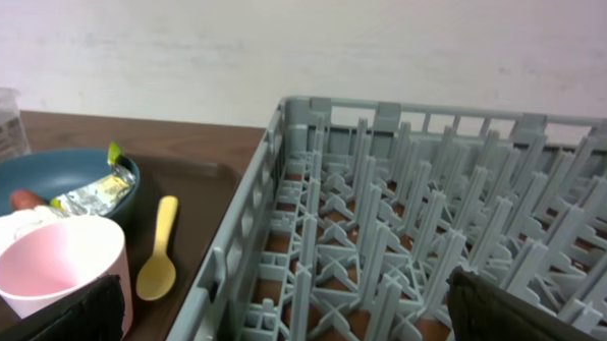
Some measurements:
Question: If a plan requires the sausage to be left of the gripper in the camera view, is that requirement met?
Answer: Yes.

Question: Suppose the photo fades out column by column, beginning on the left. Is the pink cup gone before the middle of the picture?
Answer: Yes.

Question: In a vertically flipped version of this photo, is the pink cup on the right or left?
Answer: Left.

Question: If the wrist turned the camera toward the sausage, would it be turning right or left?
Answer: Left.

